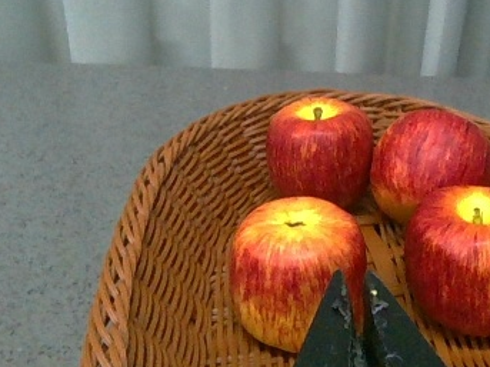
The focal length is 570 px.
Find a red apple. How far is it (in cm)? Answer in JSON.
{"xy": [317, 136], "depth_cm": 33.0}
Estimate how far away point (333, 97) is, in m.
0.38
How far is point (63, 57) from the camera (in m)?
0.69
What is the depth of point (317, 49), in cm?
66.5
